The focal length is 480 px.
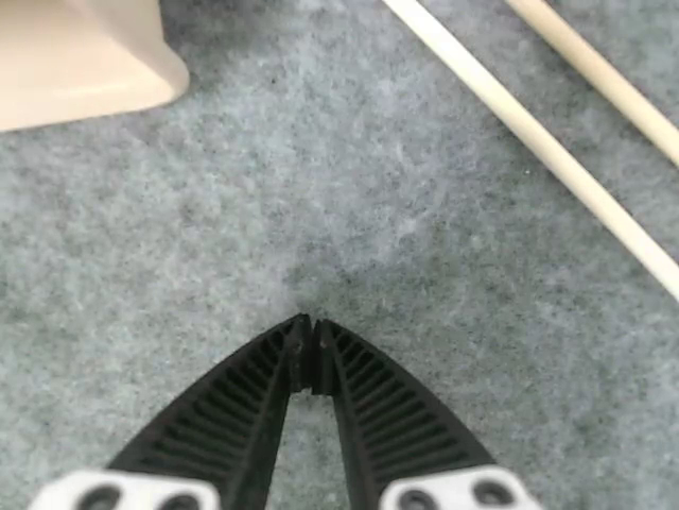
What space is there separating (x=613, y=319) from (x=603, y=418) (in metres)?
0.03

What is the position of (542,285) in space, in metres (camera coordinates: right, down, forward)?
(0.062, 0.010, 0.146)

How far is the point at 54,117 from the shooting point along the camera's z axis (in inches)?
5.78

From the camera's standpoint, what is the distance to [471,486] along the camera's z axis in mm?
75

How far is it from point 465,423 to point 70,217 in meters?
0.14

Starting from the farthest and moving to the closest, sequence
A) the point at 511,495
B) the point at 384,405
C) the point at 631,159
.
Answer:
1. the point at 631,159
2. the point at 384,405
3. the point at 511,495

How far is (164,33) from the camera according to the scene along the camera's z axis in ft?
0.48

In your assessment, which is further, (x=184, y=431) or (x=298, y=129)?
(x=298, y=129)

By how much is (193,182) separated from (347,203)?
4.8 centimetres

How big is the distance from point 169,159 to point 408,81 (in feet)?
0.25

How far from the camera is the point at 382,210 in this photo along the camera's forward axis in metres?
0.15

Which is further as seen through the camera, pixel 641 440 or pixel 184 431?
pixel 641 440

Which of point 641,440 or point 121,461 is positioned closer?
point 121,461

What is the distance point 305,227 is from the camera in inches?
5.81

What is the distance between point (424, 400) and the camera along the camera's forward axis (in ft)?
0.32

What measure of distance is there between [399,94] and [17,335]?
14.0 centimetres

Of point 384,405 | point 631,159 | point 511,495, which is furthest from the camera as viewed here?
point 631,159

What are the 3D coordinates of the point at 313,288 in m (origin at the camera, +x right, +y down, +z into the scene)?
(-0.007, 0.011, 0.148)

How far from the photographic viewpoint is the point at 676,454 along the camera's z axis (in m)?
0.15

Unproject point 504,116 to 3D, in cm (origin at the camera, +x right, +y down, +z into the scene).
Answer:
(4.9, -4.0, 14.2)

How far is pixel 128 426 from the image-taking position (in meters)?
0.15

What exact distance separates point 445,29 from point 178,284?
0.364 feet

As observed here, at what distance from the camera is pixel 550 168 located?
0.14m
